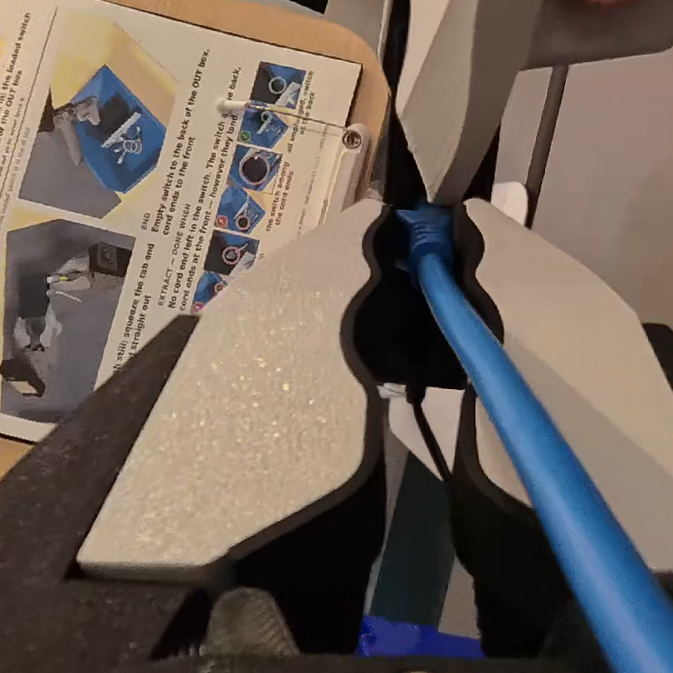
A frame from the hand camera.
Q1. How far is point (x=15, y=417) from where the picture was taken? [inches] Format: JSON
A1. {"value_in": 18.1}

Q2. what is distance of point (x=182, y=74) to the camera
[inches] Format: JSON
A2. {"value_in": 17.1}

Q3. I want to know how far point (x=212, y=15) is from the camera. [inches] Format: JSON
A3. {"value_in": 17.0}

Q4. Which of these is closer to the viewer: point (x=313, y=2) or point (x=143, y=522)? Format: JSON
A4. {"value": "point (x=143, y=522)"}

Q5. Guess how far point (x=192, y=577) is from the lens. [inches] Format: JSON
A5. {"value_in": 2.7}

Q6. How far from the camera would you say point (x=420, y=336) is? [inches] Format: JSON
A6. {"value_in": 5.3}

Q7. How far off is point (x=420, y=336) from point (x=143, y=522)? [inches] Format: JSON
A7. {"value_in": 2.9}

